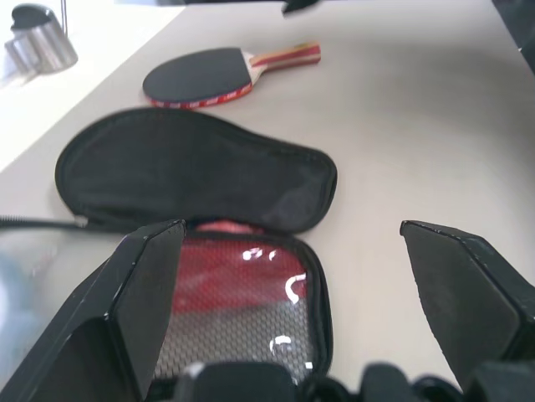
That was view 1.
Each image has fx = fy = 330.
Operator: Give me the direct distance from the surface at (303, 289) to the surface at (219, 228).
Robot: Just about 3.3 inches.
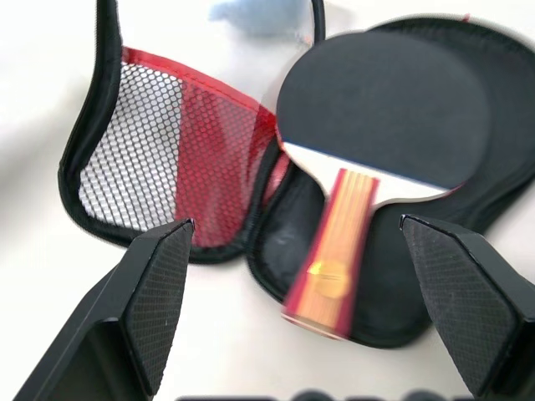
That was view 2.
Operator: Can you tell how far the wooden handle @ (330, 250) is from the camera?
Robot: 6.7 inches from the camera.
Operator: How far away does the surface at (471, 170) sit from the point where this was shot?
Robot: About 7.7 inches.
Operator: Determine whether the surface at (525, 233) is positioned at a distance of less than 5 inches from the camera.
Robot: Nope
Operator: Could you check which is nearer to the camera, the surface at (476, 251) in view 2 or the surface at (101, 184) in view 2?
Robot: The nearer one is the surface at (476, 251) in view 2.
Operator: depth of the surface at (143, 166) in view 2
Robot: 7.8 inches.
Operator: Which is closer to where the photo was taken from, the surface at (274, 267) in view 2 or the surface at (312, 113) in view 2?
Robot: It's the surface at (274, 267) in view 2.
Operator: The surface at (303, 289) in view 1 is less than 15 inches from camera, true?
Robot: Yep
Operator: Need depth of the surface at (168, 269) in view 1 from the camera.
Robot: Depth: 3.4 inches.
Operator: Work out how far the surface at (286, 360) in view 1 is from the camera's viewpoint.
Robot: It's about 7.4 inches away.
